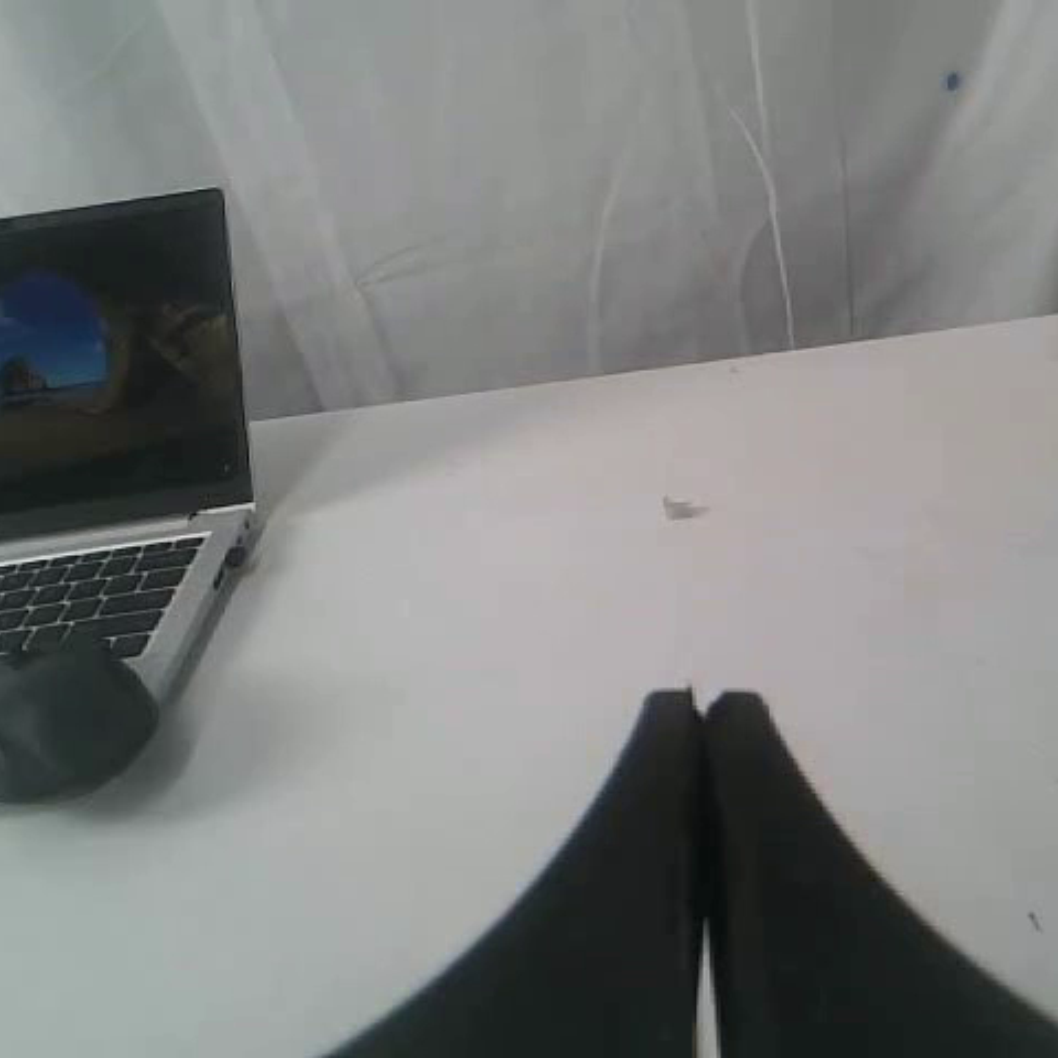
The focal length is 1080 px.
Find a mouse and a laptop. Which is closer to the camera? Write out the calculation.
Mouse: at (54, 715), depth ≈ 44.0 cm
Laptop: at (109, 441), depth ≈ 63.4 cm
Comparison: 44.0 < 63.4
Answer: mouse
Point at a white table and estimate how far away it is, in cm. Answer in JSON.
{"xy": [913, 574], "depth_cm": 52.1}
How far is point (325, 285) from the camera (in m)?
0.83
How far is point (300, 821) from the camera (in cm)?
43.1
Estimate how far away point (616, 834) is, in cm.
8.6
